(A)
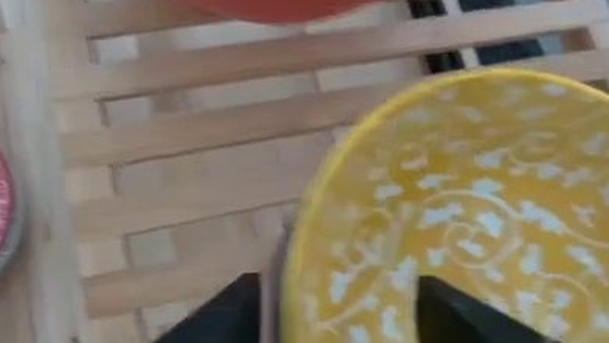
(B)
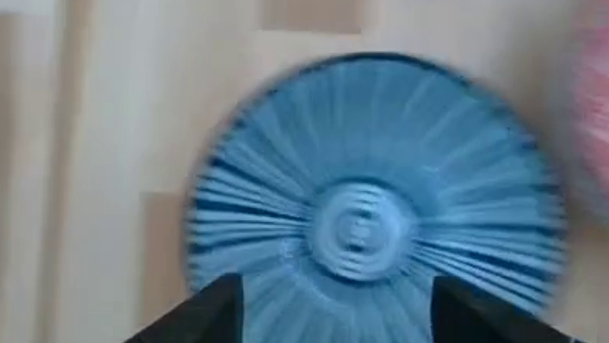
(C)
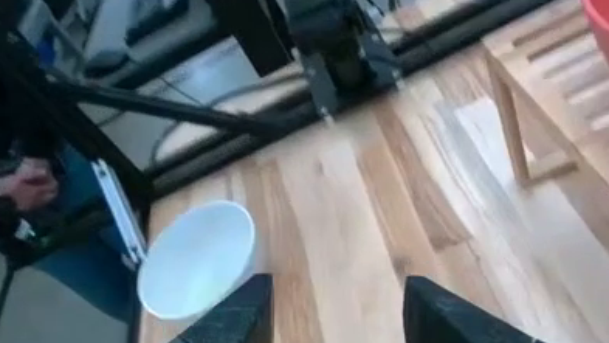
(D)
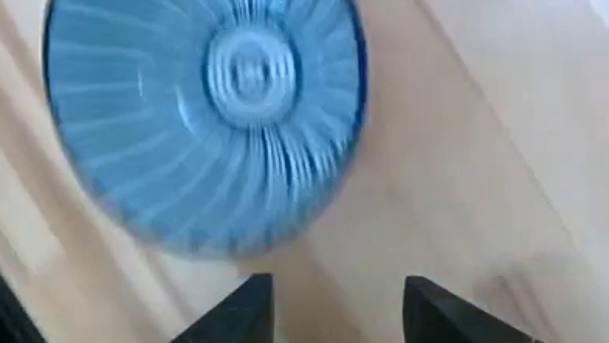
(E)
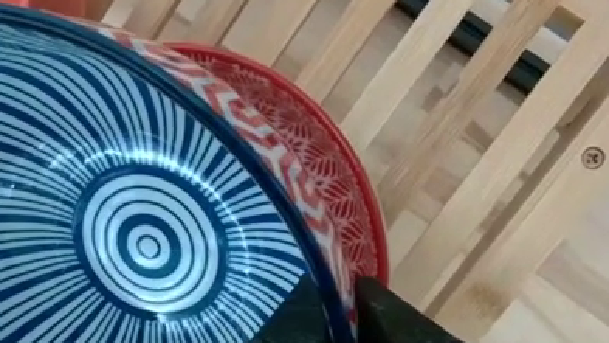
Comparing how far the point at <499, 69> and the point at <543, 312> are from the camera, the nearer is the point at <499, 69>.
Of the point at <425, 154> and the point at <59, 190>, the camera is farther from the point at <425, 154>.
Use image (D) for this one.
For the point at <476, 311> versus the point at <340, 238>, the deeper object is the point at <340, 238>.
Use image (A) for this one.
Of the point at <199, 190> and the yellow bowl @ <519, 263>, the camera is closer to the yellow bowl @ <519, 263>.
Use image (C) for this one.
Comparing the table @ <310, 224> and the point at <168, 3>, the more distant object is the point at <168, 3>.
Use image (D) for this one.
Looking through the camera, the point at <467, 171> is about 20 centimeters away.
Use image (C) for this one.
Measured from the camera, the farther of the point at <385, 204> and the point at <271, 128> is the point at <271, 128>.
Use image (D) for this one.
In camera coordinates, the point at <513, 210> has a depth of 19 centimeters.
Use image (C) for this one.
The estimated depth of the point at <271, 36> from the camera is 102 centimeters.
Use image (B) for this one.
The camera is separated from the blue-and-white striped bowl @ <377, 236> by 21 centimeters.
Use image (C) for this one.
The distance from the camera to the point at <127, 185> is 75 centimeters.
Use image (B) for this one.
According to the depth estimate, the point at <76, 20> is 22 centimeters from the camera.
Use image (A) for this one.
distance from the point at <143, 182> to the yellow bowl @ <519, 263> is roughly 13 centimeters
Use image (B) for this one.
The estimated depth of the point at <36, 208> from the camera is 21 centimeters.
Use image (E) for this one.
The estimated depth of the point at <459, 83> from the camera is 21 centimeters.
